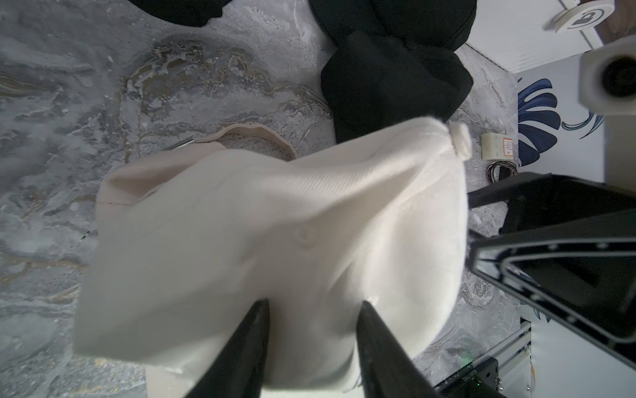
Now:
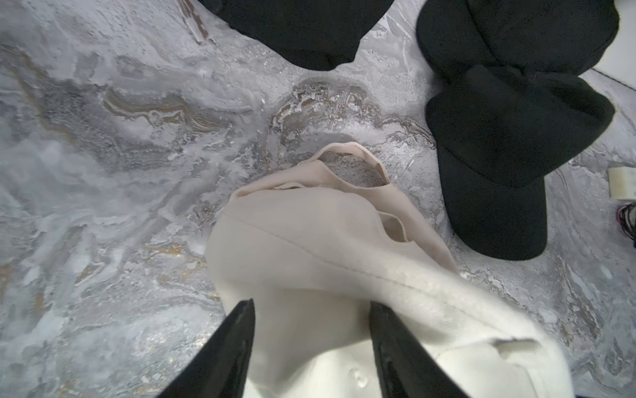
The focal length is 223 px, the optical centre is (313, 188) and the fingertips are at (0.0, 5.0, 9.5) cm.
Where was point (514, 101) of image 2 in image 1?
[388, 68]
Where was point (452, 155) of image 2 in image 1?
[345, 124]
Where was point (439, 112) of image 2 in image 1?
[327, 78]
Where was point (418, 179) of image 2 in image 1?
[314, 149]
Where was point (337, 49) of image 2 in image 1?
[202, 1]
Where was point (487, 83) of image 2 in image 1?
[366, 50]
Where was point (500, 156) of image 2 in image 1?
[380, 121]
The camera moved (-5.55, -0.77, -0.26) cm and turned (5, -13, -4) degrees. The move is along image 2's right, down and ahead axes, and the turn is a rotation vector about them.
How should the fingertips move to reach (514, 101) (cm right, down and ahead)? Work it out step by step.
Match in image 1: (388, 68)
Lens distortion: small
With the camera's turn undone = (388, 68) rotated by (-5, 13, 4) degrees = (454, 88)
Disparity in x = 454 - 514 = -60 px
Pixels from centre = 454 - 313 = 141 px
Depth = (focal length * move right - pixels from centre * move ahead) / disparity = (223 * (-5.55) - 141 * (-0.26)) / (-60) = (-1237.65 - (-36.66)) / (-60) = -1200.99 / (-60) = 20.0 cm
Right of the camera ~ 18.2 cm
Down from the camera ~ -7.3 cm
Offset = (right, down, depth) - fingertips = (18.2, -7.3, 20.0) - (0.0, 5.0, 9.5) = (18.2, -12.3, 10.5) cm
Would the fingertips close on that exact spot? no
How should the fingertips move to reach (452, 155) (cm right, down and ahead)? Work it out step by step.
Match in image 1: (345, 124)
Lens distortion: small
With the camera's turn undone = (345, 124) rotated by (-5, 13, 4) degrees = (402, 146)
Disparity in x = 402 - 452 = -50 px
Pixels from centre = 402 - 313 = 89 px
Depth = (focal length * move right - pixels from centre * move ahead) / disparity = (223 * (-5.55) - 89 * (-0.26)) / (-50) = (-1237.65 - (-23.14)) / (-50) = -1214.51 / (-50) = 24.3 cm
Right of the camera ~ 15.2 cm
Down from the camera ~ -3.4 cm
Offset = (right, down, depth) - fingertips = (15.2, -3.4, 24.3) - (0.0, 5.0, 9.5) = (15.2, -8.4, 14.8) cm
Would the fingertips close on that exact spot? no
